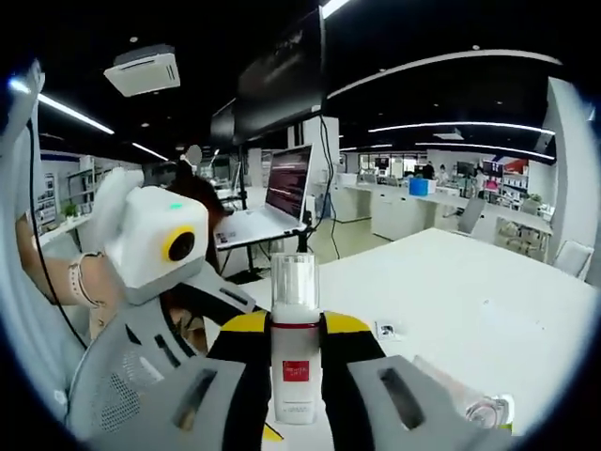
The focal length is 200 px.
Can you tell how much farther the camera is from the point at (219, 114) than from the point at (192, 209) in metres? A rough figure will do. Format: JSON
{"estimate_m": 1.2}
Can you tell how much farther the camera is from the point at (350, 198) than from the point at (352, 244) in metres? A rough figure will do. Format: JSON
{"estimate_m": 0.9}
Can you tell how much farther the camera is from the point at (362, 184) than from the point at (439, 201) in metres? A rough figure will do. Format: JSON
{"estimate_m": 1.7}
